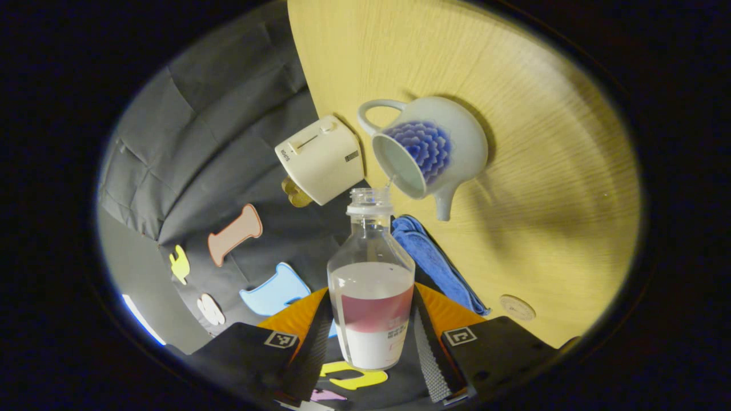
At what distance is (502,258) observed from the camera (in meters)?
0.19

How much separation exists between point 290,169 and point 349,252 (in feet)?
0.87

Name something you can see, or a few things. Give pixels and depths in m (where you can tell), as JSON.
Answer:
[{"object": "open teapot", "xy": [430, 152], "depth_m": 0.097}, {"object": "bench", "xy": [559, 189]}, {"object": "water bottle", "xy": [372, 297]}]

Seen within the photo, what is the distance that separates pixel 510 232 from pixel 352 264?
17.3 cm

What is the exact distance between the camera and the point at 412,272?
11.1 centimetres

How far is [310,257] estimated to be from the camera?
1.779 ft

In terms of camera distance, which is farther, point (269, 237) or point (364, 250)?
point (269, 237)

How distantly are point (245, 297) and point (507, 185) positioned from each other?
0.80 meters

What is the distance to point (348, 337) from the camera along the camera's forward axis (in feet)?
0.33

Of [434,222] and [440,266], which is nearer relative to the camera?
[434,222]

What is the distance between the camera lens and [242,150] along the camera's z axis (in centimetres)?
53.7

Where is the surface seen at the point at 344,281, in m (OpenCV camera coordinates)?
(-0.013, 0.050, 0.101)

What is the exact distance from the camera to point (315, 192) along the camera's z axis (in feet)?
1.38

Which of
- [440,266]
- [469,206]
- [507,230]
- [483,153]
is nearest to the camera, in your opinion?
[483,153]

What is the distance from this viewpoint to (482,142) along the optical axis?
0.10 meters

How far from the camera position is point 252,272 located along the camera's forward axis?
1.718 ft

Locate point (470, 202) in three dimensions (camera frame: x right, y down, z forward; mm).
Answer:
(126, -9, 192)

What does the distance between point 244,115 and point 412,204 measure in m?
0.52
